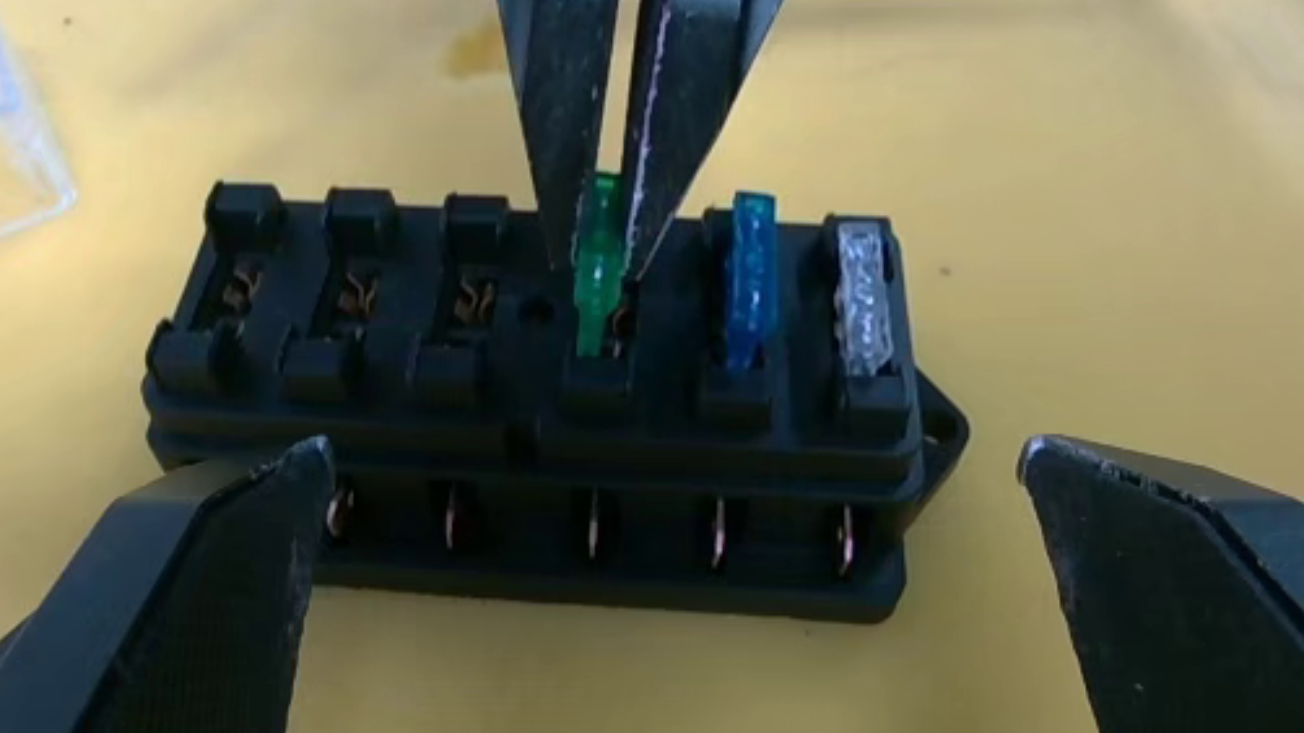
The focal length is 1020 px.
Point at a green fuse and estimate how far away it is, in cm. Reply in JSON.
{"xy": [598, 276], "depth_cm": 10.5}
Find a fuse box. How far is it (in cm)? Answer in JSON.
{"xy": [544, 396], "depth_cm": 10.9}
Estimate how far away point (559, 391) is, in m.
0.105
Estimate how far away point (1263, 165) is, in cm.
16.2
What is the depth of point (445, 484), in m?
0.114
